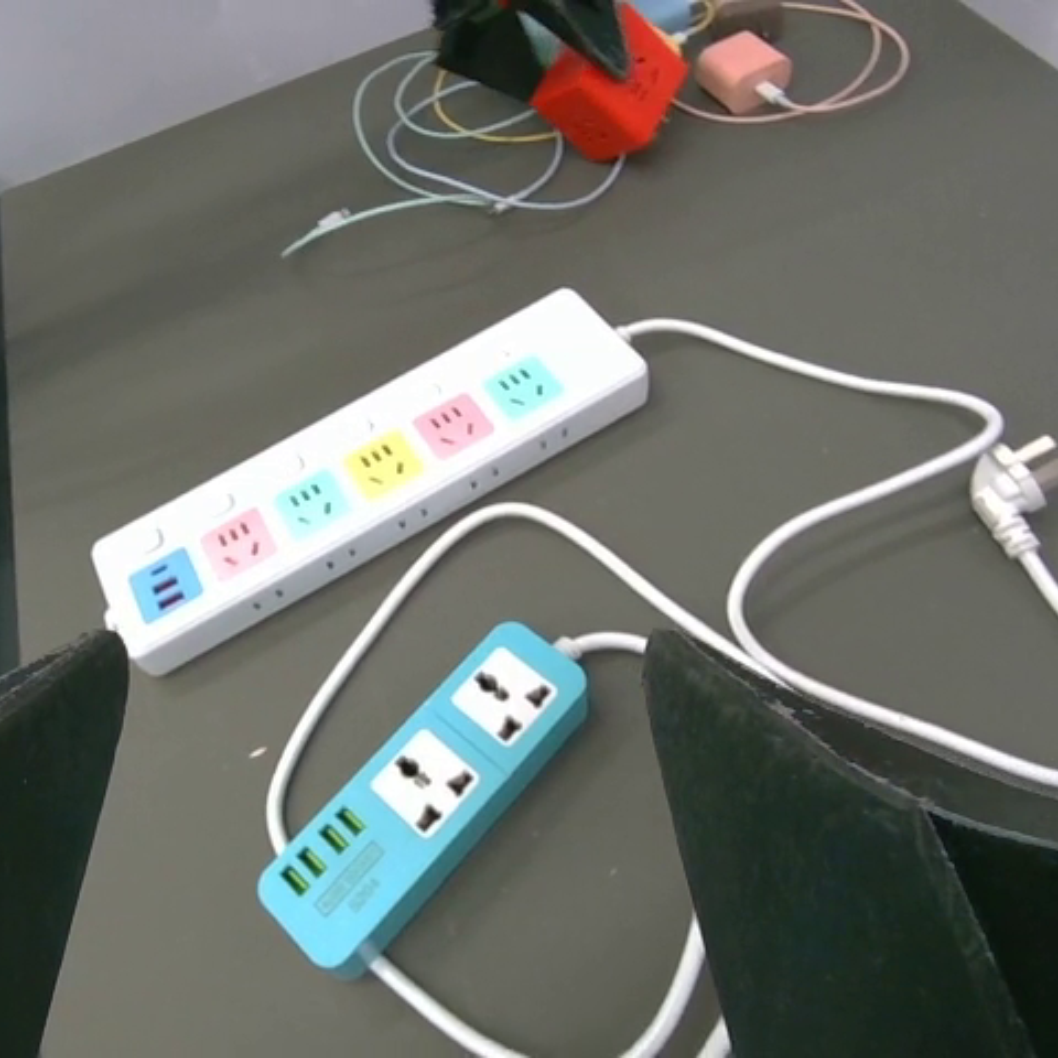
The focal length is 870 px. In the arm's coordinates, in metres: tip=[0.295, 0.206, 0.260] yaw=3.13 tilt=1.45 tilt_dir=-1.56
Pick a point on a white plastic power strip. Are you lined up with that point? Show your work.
White plastic power strip: at (201, 567)
Where the gripper would land if it went straight down: (496, 905)
Error right in the picture ≈ -0.138 m
Error up in the picture ≈ 0.159 m
Picture right, in the arm's axes = (cos(yaw), sin(yaw)) = (cos(3.13), sin(3.13)) = (-1.000, 0.012)
Picture up, in the arm's axes = (-sin(yaw), cos(yaw)) = (-0.012, -1.000)
Move = error right · picture right + error up · picture up = -0.138 · (-1.000, 0.012) + 0.159 · (-0.012, -1.000) = (0.136, -0.161) m
Goal = tip + move = (0.295, 0.206) + (0.136, -0.161) = (0.431, 0.045) m
Distance to move = √(0.136² + (-0.161)²) = 0.211 m
Lined up (within 0.02 m)? 0.211 ≥ 0.02, so no
